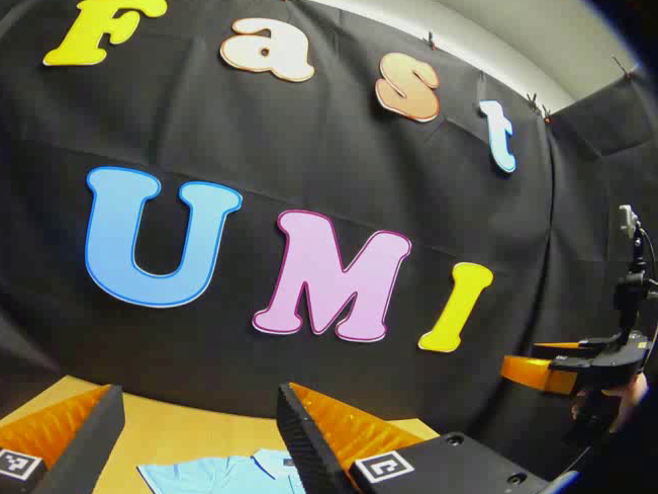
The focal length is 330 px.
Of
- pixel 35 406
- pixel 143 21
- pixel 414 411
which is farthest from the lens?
pixel 414 411

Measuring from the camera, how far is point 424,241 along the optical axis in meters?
0.83

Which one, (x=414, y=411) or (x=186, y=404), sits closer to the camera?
(x=186, y=404)

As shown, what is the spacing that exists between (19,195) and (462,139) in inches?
45.99

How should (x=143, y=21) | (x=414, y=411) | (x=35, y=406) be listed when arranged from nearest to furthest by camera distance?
(x=35, y=406)
(x=143, y=21)
(x=414, y=411)

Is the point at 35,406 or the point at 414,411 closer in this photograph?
the point at 35,406

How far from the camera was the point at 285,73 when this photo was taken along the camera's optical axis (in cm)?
67.0

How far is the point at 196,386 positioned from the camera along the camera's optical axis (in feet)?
2.18

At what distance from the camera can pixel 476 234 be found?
2.924 feet

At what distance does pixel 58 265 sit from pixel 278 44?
0.81 m

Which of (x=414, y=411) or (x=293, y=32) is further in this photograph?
(x=414, y=411)

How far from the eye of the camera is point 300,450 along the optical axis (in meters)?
0.10

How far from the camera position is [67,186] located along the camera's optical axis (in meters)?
0.49

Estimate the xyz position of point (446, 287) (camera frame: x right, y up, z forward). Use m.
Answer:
(0.342, -0.125, 0.874)

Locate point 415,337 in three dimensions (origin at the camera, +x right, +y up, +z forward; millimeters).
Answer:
(259, -272, 853)

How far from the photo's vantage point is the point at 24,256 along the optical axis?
463 mm

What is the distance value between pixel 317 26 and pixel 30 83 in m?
0.78

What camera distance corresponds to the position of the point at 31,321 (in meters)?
0.49

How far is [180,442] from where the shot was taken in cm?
52.7

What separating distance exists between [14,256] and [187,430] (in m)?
0.62

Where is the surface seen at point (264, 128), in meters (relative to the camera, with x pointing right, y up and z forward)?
(-0.125, 0.295, 0.657)

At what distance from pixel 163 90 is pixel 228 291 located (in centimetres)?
52.9

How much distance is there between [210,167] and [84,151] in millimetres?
283
